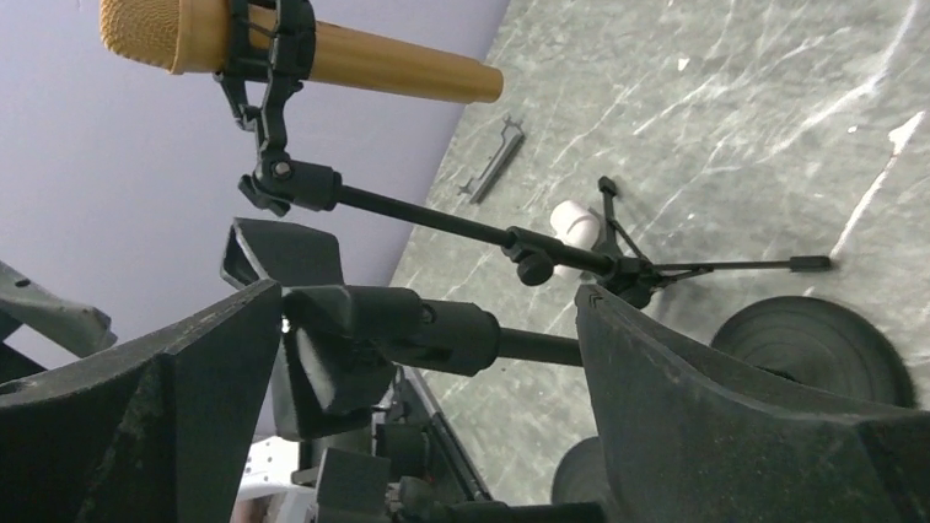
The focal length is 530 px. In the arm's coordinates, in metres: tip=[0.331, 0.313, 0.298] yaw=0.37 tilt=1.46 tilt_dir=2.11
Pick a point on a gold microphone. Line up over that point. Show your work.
Gold microphone: pixel (162, 7)
Spot straight below the gripper: (871, 398)
Error right in the picture ≈ -0.087 m
Error up in the picture ≈ 0.144 m
Picture right, in the arm's axes = (cos(yaw), sin(yaw)) = (cos(0.37), sin(0.37)) = (0.932, 0.362)
Picture up, in the arm's axes = (-sin(yaw), cos(yaw)) = (-0.362, 0.932)
Move = error right * picture right + error up * picture up = -0.087 * (0.932, 0.362) + 0.144 * (-0.362, 0.932) = (-0.133, 0.103) m
New position = tip + move = (0.331, 0.313) + (-0.133, 0.103) = (0.198, 0.416) m
Length of the move = sqrt((-0.133)^2 + 0.103^2) = 0.168 m
Already lined up (within 0.02 m)? 0.168 >= 0.02, so no
